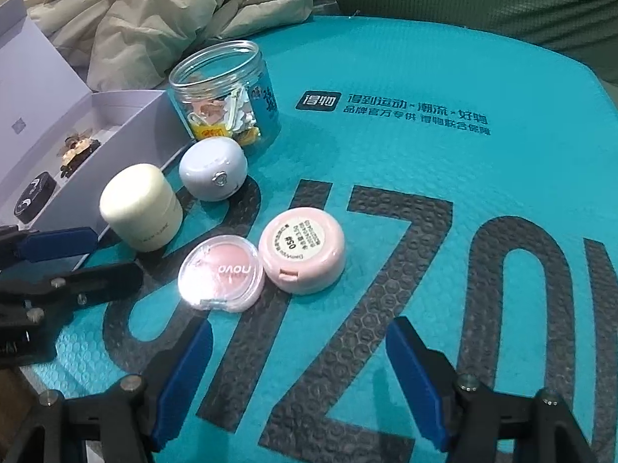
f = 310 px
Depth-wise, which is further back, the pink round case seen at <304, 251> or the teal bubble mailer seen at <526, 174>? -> the teal bubble mailer
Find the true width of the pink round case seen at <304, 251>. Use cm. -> about 4.6 cm
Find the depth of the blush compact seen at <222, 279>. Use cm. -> about 17.5 cm
